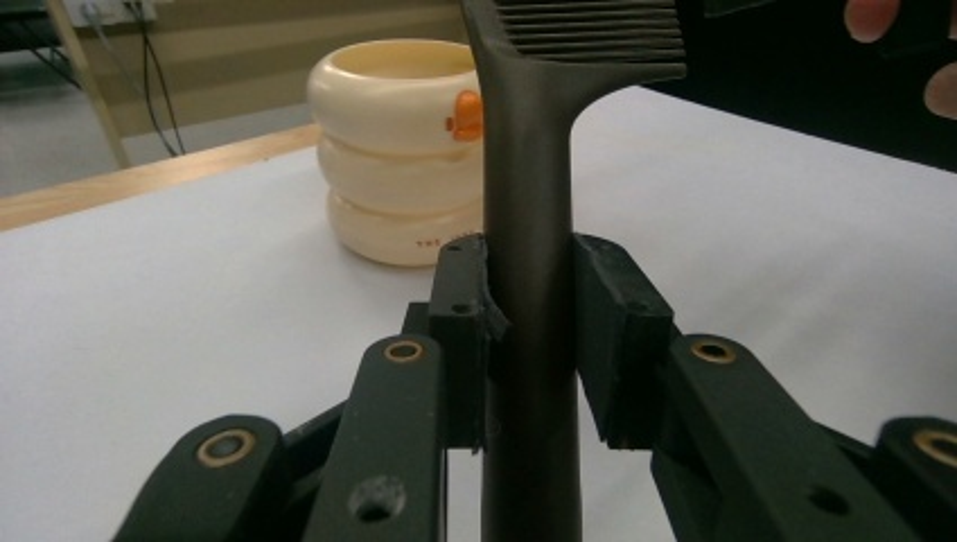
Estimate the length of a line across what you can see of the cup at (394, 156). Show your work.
Actual size ≈ 12.6 cm
Opposite edges: (394, 41), (394, 263)
Size in pixels = 263 - 41 = 222 px
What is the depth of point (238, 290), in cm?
25.1
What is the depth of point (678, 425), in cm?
7.1
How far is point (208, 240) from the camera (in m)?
0.286
